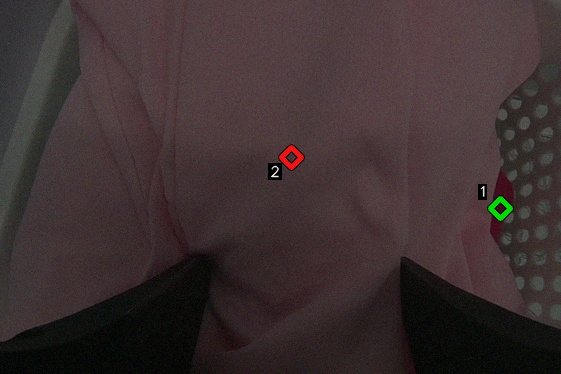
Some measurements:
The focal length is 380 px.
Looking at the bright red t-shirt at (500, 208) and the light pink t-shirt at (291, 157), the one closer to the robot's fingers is the light pink t-shirt.
